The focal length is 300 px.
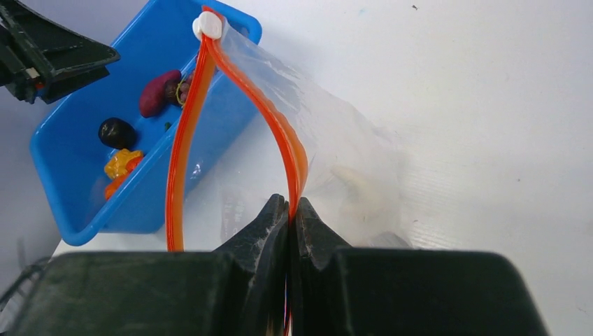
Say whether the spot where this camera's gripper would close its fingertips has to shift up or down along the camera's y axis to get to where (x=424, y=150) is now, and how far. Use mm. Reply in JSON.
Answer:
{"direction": "up", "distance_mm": 39}

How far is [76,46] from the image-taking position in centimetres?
32.1

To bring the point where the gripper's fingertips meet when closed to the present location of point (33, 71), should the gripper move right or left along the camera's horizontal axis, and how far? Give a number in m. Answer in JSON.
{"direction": "left", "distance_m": 0.251}

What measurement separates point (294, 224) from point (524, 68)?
1.318 ft

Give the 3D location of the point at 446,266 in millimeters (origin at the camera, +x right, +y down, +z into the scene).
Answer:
(17, 11, 33)

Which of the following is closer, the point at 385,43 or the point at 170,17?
the point at 385,43

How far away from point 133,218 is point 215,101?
8.17 inches

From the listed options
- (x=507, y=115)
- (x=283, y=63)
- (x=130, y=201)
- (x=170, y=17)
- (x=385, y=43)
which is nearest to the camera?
(x=507, y=115)

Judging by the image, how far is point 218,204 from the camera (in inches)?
18.51

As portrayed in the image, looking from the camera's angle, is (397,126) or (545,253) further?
(397,126)

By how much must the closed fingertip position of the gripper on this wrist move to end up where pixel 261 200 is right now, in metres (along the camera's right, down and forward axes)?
(-0.045, 0.031, 0.293)

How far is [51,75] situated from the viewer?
11.59 inches

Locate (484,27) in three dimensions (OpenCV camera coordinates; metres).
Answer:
(0.261, -0.190, 0.407)

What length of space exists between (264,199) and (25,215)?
554 millimetres

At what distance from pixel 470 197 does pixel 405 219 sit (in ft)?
0.244

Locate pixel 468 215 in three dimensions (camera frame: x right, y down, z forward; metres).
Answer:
(0.193, 0.054, 0.331)

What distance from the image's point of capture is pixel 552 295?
27.9cm

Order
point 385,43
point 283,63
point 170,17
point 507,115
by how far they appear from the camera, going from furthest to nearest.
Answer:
point 170,17 → point 283,63 → point 385,43 → point 507,115

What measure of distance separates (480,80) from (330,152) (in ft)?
0.699

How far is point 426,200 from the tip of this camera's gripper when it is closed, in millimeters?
259

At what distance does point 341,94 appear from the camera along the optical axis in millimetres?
458

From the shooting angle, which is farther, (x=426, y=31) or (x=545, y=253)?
(x=426, y=31)

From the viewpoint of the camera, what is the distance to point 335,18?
52.3 cm

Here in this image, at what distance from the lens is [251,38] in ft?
1.307

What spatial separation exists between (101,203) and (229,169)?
0.751 ft

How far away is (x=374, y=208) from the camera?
1.202 feet

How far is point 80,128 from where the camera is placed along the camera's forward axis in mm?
577
